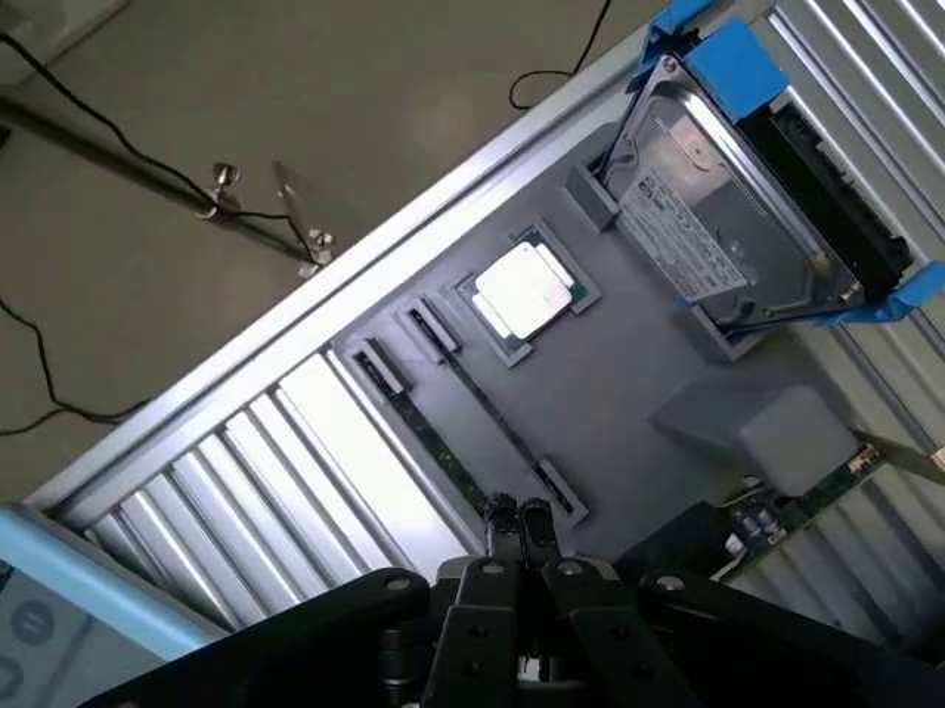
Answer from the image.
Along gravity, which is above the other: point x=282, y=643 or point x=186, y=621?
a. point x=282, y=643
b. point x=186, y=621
a. point x=282, y=643
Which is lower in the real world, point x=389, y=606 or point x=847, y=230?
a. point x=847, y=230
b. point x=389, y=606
a. point x=847, y=230
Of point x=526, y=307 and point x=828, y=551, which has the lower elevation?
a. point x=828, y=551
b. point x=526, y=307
a. point x=828, y=551
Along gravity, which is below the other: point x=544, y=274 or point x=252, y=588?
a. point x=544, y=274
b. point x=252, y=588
b. point x=252, y=588
